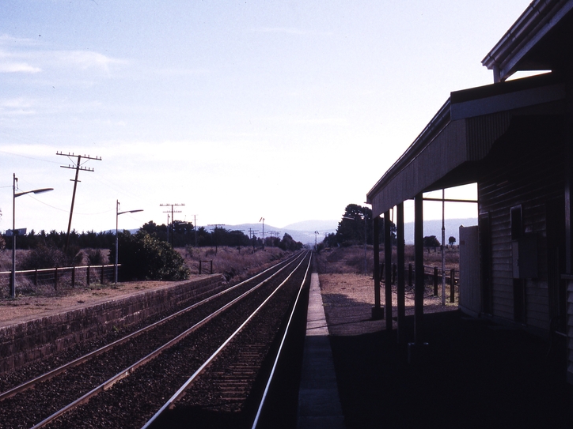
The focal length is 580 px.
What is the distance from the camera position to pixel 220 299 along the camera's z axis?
24.6 m

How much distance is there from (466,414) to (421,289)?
9.42 feet

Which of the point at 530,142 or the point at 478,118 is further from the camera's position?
the point at 530,142

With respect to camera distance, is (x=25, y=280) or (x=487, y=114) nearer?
(x=487, y=114)

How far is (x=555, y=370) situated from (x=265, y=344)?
6313mm

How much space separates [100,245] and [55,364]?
235 ft

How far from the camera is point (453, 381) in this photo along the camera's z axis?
312 inches

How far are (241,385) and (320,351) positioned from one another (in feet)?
7.74

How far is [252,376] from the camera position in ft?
30.7

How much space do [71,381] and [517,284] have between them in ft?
26.6

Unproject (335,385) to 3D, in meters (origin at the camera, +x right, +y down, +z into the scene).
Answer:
(0.67, 2.37, 8.06)

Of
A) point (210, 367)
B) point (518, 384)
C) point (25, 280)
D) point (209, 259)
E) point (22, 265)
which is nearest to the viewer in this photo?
point (518, 384)

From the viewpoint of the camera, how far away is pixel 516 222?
11168 mm

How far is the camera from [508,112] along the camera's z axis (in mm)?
6337

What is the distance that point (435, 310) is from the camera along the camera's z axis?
1639cm

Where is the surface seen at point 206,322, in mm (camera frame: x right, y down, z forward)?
(-2264, 3055, 16405)

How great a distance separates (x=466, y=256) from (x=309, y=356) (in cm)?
616

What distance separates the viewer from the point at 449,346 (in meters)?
10.4

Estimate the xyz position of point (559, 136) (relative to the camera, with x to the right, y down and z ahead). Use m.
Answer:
(3.78, -1.08, 8.13)

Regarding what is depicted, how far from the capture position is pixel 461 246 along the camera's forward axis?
1525cm

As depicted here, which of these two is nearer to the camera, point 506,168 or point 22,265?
point 506,168

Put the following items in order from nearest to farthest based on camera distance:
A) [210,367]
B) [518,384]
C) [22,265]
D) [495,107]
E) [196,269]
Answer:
1. [495,107]
2. [518,384]
3. [210,367]
4. [22,265]
5. [196,269]

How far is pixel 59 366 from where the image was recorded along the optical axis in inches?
403
